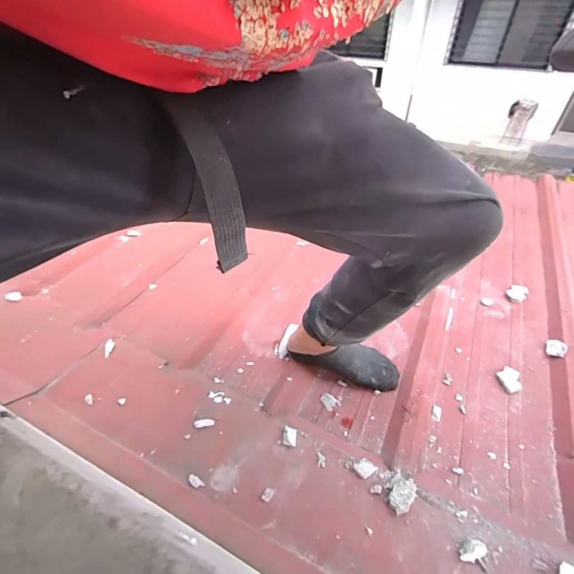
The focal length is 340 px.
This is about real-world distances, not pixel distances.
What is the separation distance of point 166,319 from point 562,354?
0.979 m

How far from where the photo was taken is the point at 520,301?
90.1 cm

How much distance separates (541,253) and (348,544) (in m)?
1.068

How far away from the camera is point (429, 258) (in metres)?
0.418

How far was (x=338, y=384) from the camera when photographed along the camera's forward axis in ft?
2.435

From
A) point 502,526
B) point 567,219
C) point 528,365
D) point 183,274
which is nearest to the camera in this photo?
point 502,526

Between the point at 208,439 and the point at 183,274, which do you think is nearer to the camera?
the point at 208,439

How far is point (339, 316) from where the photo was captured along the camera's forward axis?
23.22 inches

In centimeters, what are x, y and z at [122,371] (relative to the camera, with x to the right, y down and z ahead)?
(-35.8, 18.4, 73.1)

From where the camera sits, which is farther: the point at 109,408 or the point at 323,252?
the point at 323,252

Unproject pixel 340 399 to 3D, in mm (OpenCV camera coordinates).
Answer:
(115, 241, 714)

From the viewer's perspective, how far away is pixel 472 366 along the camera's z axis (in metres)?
0.763

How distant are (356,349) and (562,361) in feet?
1.588

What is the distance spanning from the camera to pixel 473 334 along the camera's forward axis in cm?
83.0

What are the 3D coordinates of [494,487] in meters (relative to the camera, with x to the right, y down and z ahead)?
(0.356, 0.344, 0.576)

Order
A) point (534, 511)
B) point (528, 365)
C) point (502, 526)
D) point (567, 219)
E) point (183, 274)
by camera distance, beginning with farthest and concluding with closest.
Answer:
point (567, 219) → point (183, 274) → point (528, 365) → point (534, 511) → point (502, 526)

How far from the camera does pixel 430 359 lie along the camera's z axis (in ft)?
2.508

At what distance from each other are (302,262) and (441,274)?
63.4 centimetres

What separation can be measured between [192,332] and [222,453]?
35.9 centimetres

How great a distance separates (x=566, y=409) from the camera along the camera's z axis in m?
0.692

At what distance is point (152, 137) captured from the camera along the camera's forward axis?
0.670 ft

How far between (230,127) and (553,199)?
5.310 ft

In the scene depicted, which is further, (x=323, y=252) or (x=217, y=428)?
(x=323, y=252)
